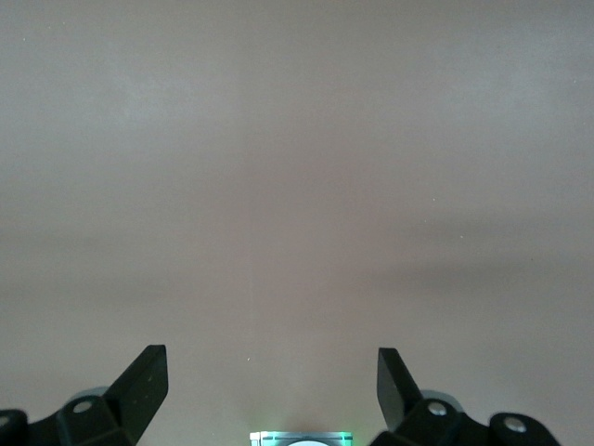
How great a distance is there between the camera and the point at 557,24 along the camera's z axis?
518mm

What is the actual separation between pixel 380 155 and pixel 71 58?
50.0 centimetres

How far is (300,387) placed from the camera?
2.163 feet

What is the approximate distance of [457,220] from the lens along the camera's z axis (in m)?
0.58

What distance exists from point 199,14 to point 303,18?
155mm

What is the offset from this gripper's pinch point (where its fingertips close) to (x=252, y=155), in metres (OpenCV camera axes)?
(-0.063, -0.169, 0.406)

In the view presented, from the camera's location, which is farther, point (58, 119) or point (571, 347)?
point (571, 347)

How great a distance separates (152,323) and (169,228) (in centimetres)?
18.2

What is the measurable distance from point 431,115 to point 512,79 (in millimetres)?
130

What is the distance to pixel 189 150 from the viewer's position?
570 millimetres

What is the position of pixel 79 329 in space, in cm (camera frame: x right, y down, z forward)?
(-39.9, 19.0, 64.6)

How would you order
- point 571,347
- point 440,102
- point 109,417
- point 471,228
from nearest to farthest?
point 109,417, point 440,102, point 471,228, point 571,347

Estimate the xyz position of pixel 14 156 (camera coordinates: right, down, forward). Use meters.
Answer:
(-0.465, -0.111, 0.581)

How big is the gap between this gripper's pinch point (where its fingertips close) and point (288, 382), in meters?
0.54

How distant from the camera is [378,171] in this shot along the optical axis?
57.0 centimetres

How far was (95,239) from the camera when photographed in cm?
60.7

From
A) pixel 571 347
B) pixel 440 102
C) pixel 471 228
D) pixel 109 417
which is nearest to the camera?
pixel 109 417

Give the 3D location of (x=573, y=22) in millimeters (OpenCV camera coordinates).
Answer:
(396, -292, 517)

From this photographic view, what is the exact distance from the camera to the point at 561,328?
2.030 ft

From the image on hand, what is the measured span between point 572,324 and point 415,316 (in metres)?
0.27

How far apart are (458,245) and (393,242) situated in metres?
0.11

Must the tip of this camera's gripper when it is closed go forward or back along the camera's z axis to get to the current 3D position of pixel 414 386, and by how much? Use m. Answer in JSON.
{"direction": "back", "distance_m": 0.046}

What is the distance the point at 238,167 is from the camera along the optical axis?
574 mm

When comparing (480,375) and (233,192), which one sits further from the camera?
(480,375)

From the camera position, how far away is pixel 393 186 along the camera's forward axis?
0.57m

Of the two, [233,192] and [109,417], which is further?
[233,192]

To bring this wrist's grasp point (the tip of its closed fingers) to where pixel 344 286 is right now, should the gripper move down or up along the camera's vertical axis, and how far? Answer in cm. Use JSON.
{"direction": "down", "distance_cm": 4.6}
